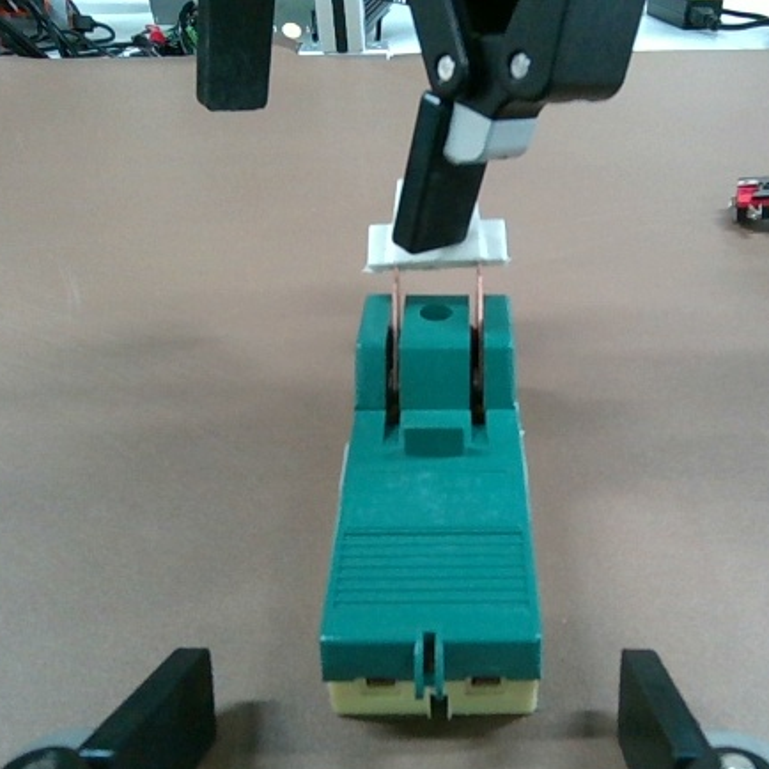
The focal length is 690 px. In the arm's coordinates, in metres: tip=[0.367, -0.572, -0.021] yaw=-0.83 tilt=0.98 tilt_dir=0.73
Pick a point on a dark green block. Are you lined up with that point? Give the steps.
Dark green block: at (429, 550)
Where the gripper would land, going straight down: (417, 690)
Offset right in the image ≈ 0.004 m
Offset up in the image ≈ 0.009 m
Image right, in the arm's axes = (cos(yaw), sin(yaw)) = (cos(-0.83), sin(-0.83)) = (0.675, -0.738)
Image up, in the arm's axes = (-sin(yaw), cos(yaw)) = (0.738, 0.675)
Move = offset right × image right + offset up × image up = 0.004 × (0.675, -0.738) + 0.009 × (0.738, 0.675) = (0.009, 0.003) m
Goal = tip + move = (0.367, -0.572) + (0.009, 0.003) = (0.376, -0.569) m
Distance to move = √(0.009² + 0.003²) = 0.009 m
Lined up (within 0.02 m)? 0.009 < 0.02, so yes
